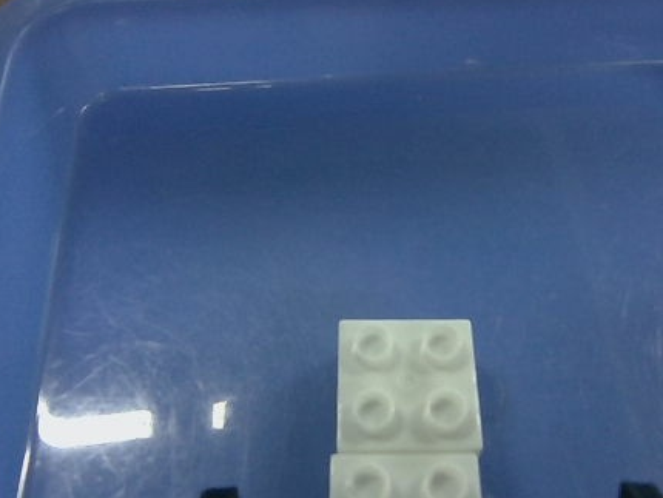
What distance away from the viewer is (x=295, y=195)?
0.219 m

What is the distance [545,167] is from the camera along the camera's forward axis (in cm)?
22.3

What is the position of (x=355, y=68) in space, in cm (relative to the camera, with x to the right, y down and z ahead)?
(0.8, -6.1, 24.3)

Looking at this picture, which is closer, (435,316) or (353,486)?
(353,486)

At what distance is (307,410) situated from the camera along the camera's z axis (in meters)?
0.182

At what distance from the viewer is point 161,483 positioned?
17.3 cm

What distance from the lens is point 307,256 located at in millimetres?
206

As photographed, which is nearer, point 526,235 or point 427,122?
point 526,235

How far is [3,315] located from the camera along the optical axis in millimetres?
186

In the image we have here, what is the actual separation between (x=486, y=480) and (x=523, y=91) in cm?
13.2

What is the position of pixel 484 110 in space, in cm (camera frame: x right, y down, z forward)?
(5.1, -4.6, 23.6)

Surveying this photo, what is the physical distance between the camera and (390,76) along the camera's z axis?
245mm

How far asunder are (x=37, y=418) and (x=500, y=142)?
0.155m

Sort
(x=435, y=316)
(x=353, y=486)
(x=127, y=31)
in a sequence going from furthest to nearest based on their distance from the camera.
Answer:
(x=127, y=31) > (x=435, y=316) > (x=353, y=486)

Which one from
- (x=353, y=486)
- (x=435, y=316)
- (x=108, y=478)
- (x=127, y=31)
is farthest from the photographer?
(x=127, y=31)

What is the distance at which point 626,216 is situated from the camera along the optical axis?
8.32 inches

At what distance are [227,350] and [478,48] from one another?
0.434 feet

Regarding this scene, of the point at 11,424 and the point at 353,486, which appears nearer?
the point at 353,486

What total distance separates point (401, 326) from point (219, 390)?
51 mm

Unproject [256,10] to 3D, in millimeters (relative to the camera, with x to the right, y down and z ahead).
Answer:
(-23, -75, 228)

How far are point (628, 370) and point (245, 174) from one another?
124mm

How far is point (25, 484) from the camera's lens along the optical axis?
17.3 centimetres
